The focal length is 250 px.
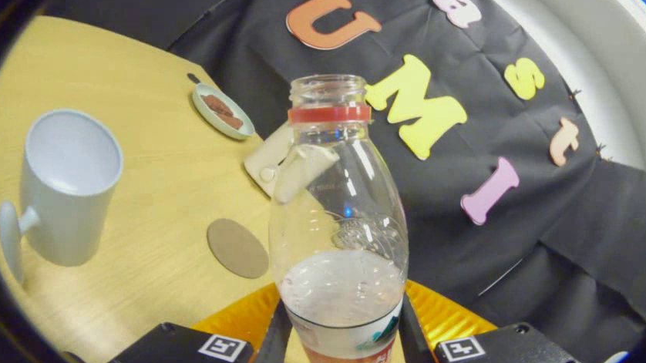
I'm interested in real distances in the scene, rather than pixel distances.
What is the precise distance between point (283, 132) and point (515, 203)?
0.933 m

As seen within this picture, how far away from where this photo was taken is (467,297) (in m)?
0.848

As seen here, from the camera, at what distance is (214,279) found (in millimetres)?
268

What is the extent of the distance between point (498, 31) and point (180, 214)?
1.370 m

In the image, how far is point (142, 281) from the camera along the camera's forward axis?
0.189m

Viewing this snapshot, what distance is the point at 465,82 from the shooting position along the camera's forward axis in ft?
2.545

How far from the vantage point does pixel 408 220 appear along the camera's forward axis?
2.709 ft

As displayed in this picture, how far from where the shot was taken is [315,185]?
9.2 cm

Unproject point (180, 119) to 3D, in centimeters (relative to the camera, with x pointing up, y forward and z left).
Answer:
(15.7, 48.6, 32.2)

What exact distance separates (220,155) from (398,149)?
1.821 ft

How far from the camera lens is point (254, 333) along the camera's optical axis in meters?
0.084

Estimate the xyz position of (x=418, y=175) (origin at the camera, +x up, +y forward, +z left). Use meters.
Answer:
(0.025, 0.807, -0.319)

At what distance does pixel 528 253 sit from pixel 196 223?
119.9 centimetres

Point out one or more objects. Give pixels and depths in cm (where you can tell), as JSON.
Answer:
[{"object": "open bottle", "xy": [338, 221], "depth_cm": 9.1}, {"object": "cup", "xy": [67, 186]}, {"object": "table", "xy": [152, 129], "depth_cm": 39.1}]

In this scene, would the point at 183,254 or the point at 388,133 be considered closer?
the point at 183,254

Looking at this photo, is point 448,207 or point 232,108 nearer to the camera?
point 232,108

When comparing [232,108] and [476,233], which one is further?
[476,233]

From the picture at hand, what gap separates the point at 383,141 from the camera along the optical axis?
80.1cm
